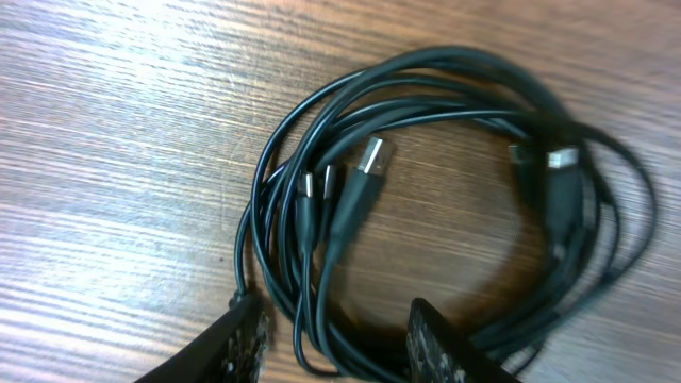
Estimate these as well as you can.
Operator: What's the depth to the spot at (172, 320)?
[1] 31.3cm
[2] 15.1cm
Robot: 2
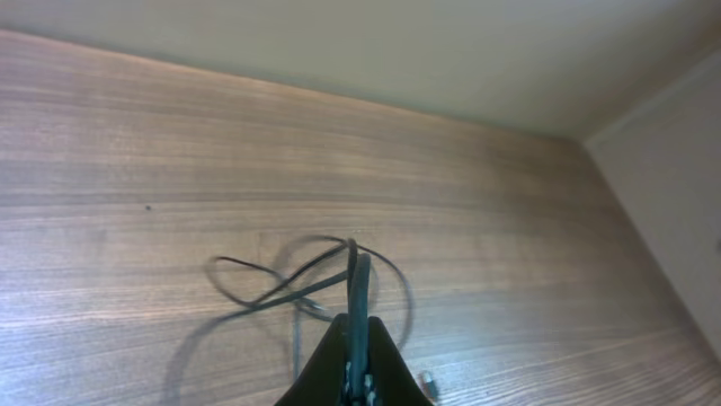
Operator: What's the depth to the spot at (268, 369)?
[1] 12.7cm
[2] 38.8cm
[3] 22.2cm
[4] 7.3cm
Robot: 2
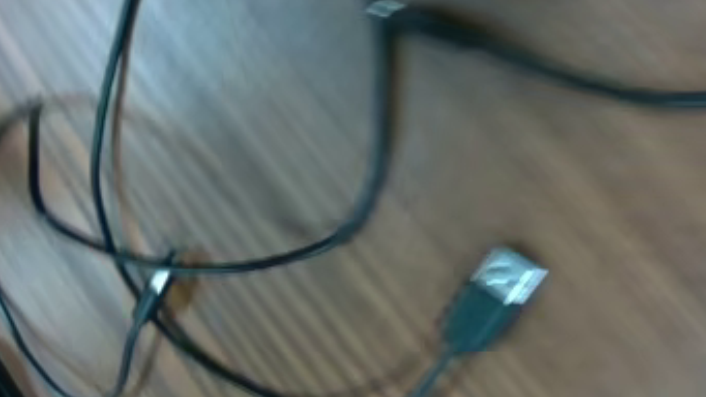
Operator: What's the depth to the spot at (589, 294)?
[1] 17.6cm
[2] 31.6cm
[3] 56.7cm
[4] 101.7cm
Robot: 1
